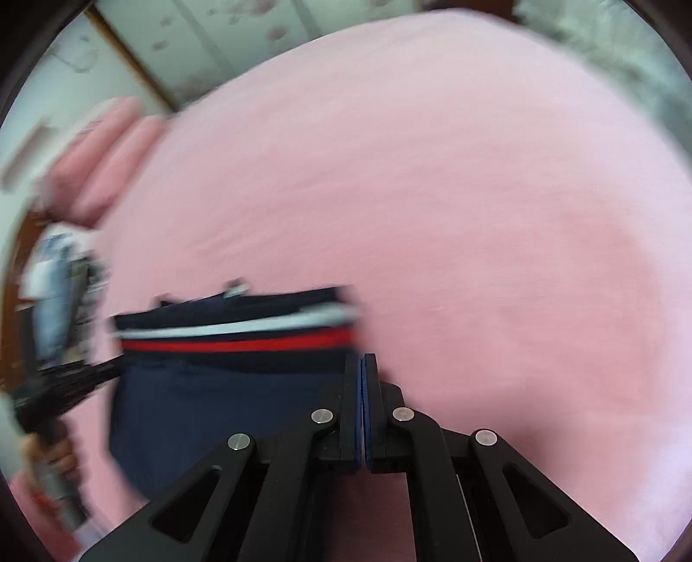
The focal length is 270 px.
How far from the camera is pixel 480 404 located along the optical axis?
12.1 centimetres

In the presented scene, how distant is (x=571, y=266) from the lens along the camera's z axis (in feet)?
0.428

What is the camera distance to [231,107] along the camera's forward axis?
0.582 meters

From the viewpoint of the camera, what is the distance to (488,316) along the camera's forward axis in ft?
0.457

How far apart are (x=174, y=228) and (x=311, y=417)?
0.399m

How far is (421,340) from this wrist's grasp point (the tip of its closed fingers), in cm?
4.4

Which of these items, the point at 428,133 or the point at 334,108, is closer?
the point at 428,133

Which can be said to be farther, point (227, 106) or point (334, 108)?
point (227, 106)

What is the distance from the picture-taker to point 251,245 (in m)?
0.240

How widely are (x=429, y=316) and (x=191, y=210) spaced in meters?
0.370

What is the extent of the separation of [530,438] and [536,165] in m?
0.209

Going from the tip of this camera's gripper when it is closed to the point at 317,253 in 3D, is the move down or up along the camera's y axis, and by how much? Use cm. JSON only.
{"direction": "up", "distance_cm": 6.8}

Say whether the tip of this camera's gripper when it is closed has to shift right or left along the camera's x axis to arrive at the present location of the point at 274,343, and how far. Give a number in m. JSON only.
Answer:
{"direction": "left", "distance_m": 0.051}

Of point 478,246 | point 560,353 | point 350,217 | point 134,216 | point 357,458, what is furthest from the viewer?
point 134,216

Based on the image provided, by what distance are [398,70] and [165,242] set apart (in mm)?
472

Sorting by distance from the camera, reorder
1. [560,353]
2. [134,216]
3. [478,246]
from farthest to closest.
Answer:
[134,216] → [478,246] → [560,353]

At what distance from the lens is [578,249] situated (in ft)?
0.433

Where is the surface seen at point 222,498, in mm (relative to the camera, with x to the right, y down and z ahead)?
(-30, 48, 42)

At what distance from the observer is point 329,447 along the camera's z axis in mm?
67

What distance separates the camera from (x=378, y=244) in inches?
7.40

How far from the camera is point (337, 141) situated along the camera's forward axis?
0.880 feet

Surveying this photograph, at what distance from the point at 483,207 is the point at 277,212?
7.31 inches

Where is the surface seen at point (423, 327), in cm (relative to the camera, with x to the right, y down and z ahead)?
(4.1, 2.0, 15.1)

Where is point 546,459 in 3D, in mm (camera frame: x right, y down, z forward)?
(103, 88, 91)

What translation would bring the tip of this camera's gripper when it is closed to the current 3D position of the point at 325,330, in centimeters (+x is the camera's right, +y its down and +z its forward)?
(-1.7, -1.4, 2.9)

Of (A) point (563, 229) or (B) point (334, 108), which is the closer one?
(A) point (563, 229)

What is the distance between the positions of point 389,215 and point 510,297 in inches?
4.20
